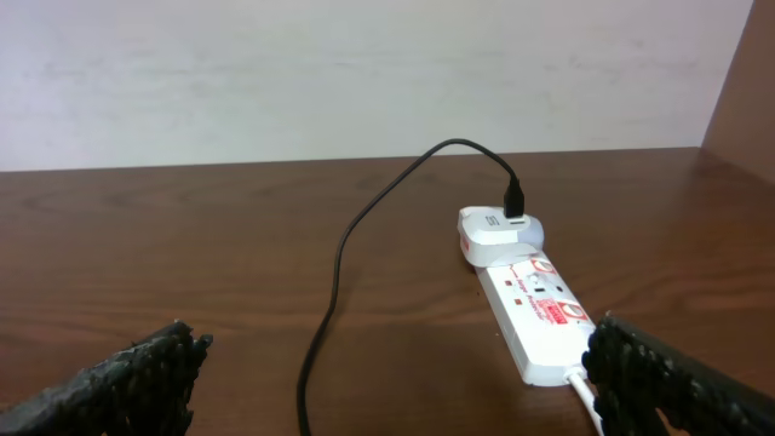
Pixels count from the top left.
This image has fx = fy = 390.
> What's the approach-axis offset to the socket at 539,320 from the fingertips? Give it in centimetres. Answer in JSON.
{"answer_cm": 15.9}
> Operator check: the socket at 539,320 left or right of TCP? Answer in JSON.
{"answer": "right"}
